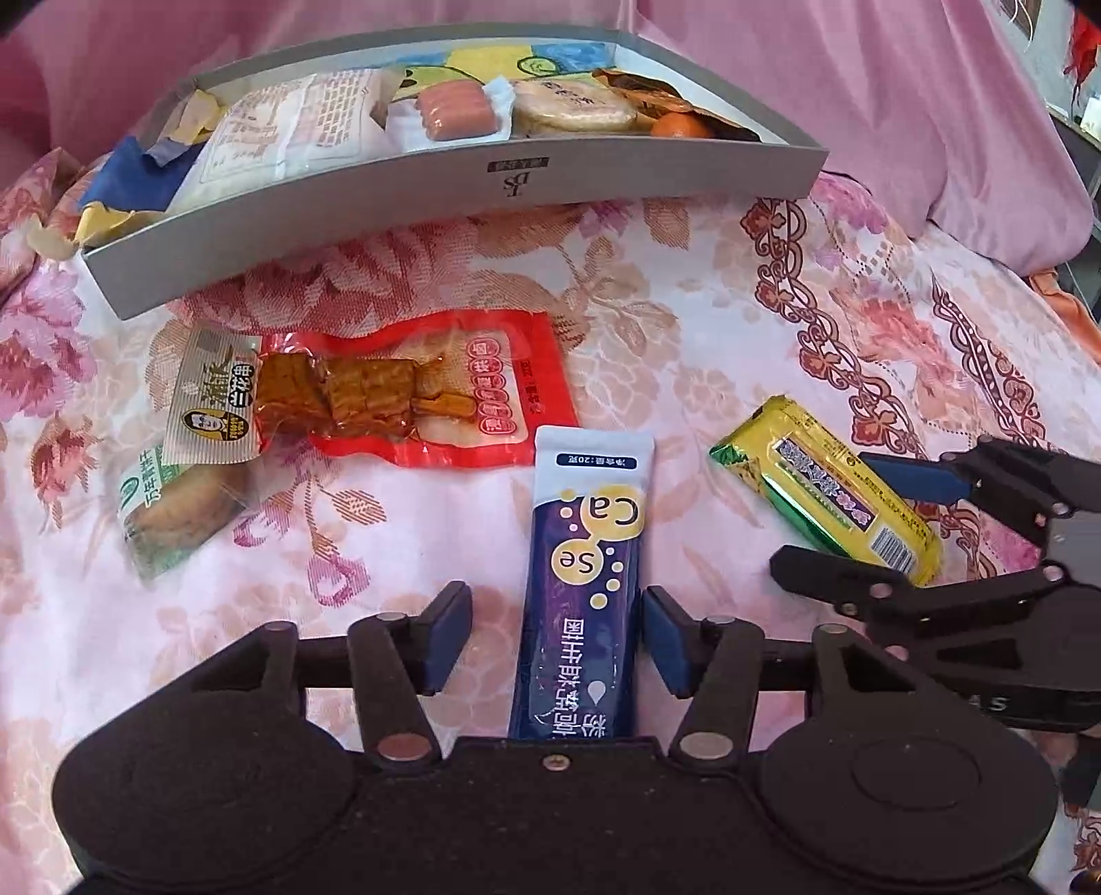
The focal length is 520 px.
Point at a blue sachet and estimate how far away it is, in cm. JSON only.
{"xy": [585, 586], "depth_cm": 14.5}
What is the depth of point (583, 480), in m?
0.170
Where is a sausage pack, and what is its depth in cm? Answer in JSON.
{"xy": [457, 114], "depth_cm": 17.6}
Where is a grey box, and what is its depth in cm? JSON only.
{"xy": [482, 193], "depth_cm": 16.9}
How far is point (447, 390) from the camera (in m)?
0.197
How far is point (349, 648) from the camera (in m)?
0.086
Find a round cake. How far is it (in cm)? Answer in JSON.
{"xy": [574, 107], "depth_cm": 20.7}
